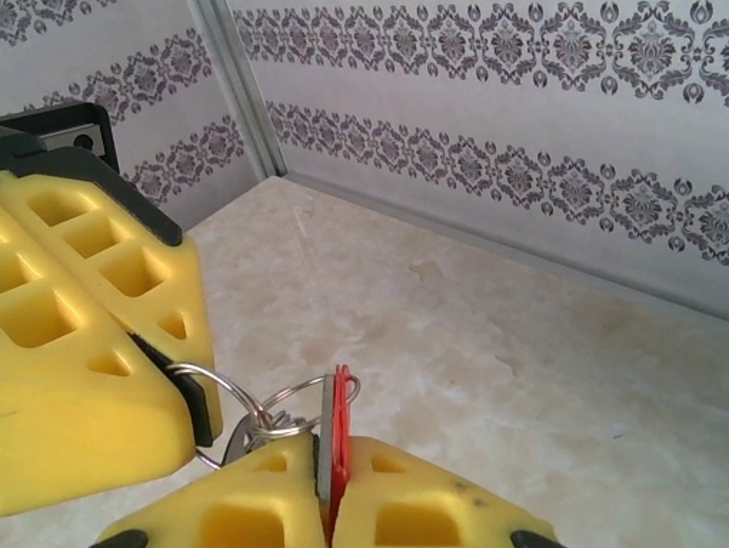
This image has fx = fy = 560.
Q1. Compute the depth of the spot at (119, 199) in camera coordinates.
A1. 116 mm, roughly.

Q2. Estimate the camera's range to the spot at (236, 545).
A2. Somewhere near 72 mm.

Q3. distance the spot at (236, 545) and the spot at (119, 199)
A3. Estimated: 76 mm.

Q4. From this vantage point, how far off is the spot at (506, 90)?
A4. Approximately 513 mm.

Q5. Say how far the spot at (678, 284) is from the spot at (506, 90).
A5. 226 mm or so.

Q6. What's the z-distance of the spot at (573, 205) from the camera?
A6. 535 mm, roughly.

